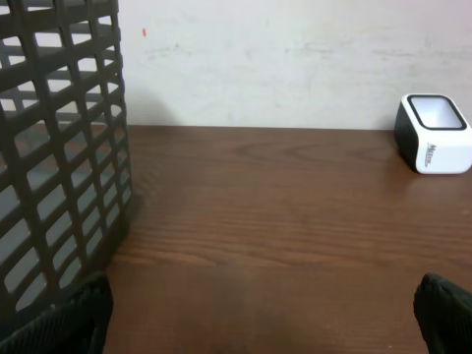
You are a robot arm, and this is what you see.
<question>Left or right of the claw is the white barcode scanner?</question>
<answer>right</answer>
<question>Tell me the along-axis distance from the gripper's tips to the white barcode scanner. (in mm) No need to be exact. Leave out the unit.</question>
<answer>352</answer>
